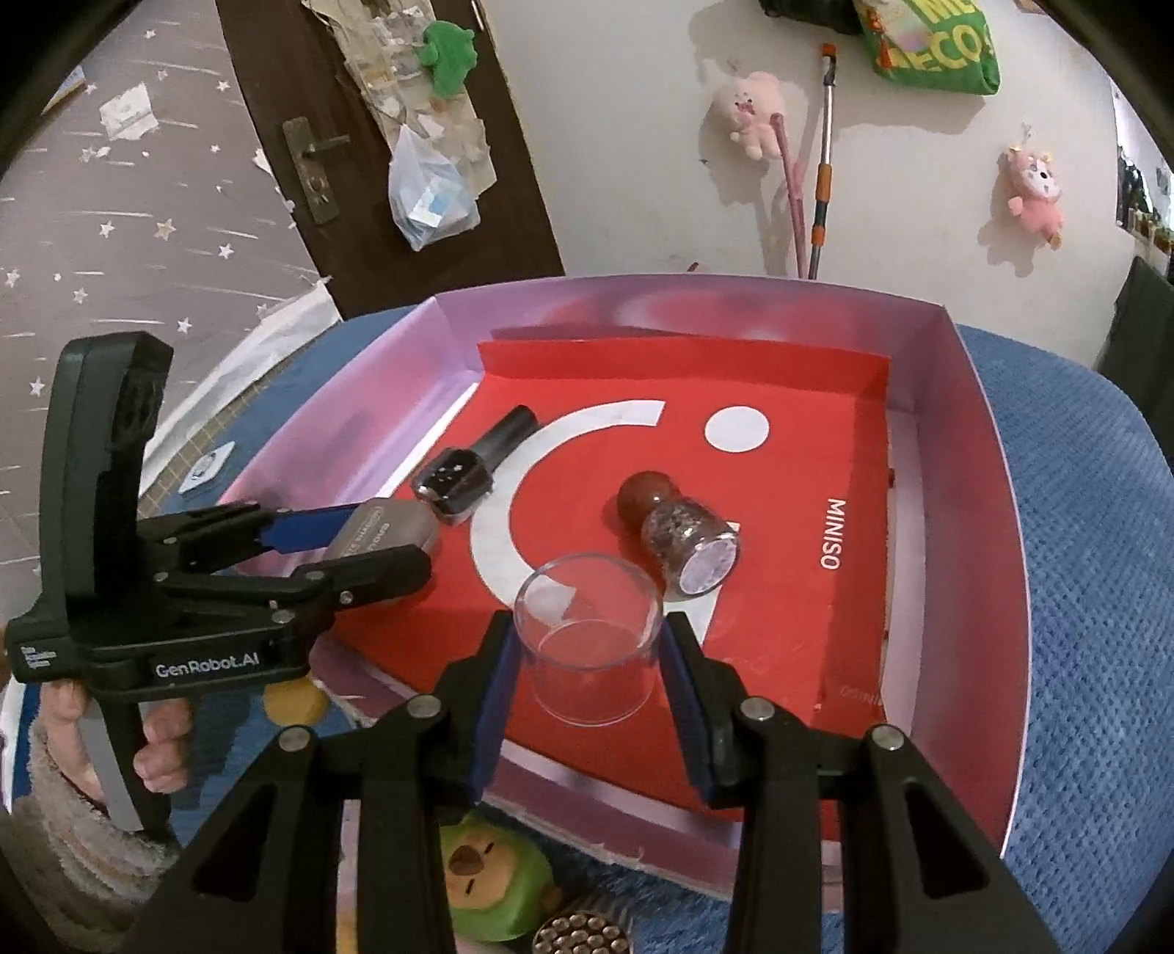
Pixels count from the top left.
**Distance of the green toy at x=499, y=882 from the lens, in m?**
The camera is 0.089 m from the green toy at x=499, y=882.

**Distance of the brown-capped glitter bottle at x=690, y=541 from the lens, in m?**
The camera is 0.152 m from the brown-capped glitter bottle at x=690, y=541.

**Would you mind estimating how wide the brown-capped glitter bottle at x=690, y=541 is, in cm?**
I'd say 2.5 cm.

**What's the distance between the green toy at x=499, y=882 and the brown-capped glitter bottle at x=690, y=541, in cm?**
Close to 12.4 cm.

